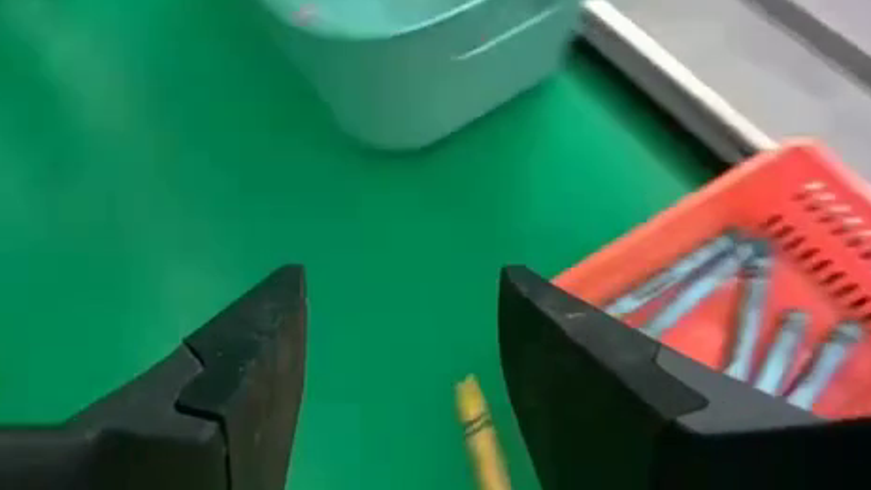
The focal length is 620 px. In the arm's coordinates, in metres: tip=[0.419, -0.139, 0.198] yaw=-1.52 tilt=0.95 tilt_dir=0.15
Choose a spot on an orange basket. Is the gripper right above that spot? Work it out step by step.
Orange basket: pixel (723, 213)
Where the gripper would land: (436, 477)
Error right in the picture ≈ 0.141 m
Error up in the picture ≈ 0.106 m
Picture right, in the arm's axes = (cos(yaw), sin(yaw)) = (cos(-1.52), sin(-1.52)) = (0.051, -0.999)
Picture up, in the arm's axes = (-sin(yaw), cos(yaw)) = (0.999, 0.051)
Move = error right × picture right + error up × picture up = 0.141 × (0.051, -0.999) + 0.106 × (0.999, 0.051) = (0.113, -0.135) m
Goal = tip + move = (0.419, -0.139) + (0.113, -0.135) = (0.532, -0.274) m
Distance to move = √(0.113² + (-0.135)²) = 0.176 m
Lined up (within 0.02 m)? 0.176 ≥ 0.02, so no
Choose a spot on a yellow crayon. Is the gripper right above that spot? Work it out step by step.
Yellow crayon: pixel (483, 445)
Where the gripper would land: (436, 477)
Error right in the picture ≈ 0.022 m
Error up in the picture ≈ 0.012 m
Picture right, in the arm's axes = (cos(yaw), sin(yaw)) = (cos(-1.52), sin(-1.52)) = (0.051, -0.999)
Picture up, in the arm's axes = (-sin(yaw), cos(yaw)) = (0.999, 0.051)
Move = error right × picture right + error up × picture up = 0.022 × (0.051, -0.999) + 0.012 × (0.999, 0.051) = (0.013, -0.021) m
Goal = tip + move = (0.419, -0.139) + (0.013, -0.021) = (0.432, -0.160) m
Distance to move = √(0.013² + (-0.021)²) = 0.025 m
Lined up (within 0.02 m)? 0.025 ≥ 0.02, so no
